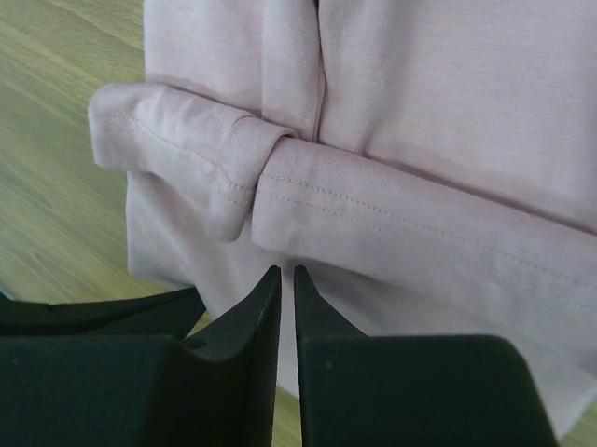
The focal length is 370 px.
Query: what is distance between the shirt located at (448, 102) and the spot at (326, 279)
Reply in plain English.
Result: A string stretched from the shirt located at (448, 102) to the spot at (326, 279) would measure 3 inches.
Query: What distance separates the shirt located at (448, 102) from the camera? Reply in plain English.
Result: Along the camera's viewing axis, the shirt located at (448, 102) is 5 inches out.
Query: does the spot at (221, 116) exceed 3 inches in distance from the camera
Yes or no?
Result: Yes.
Query: Based on this photo, what's the distance between the spot at (571, 74) and the spot at (221, 116)? Reply in plain English.
Result: The straight-line distance between the spot at (571, 74) and the spot at (221, 116) is 5 inches.
Query: Give the depth of the spot at (326, 279) relative to the camera. Reply in plain English.
Result: The z-distance from the camera to the spot at (326, 279) is 6 inches.
Query: Which has the lower depth value, the spot at (70, 103) or the spot at (228, 155)? Reply in plain English.
Result: Comparing the spot at (70, 103) and the spot at (228, 155), the smaller distance from the camera belongs to the spot at (228, 155).
Query: how far away is the spot at (571, 74) from the camera in this shot
Reply in plain English.
Result: The distance between the lens and the spot at (571, 74) is 4 inches.
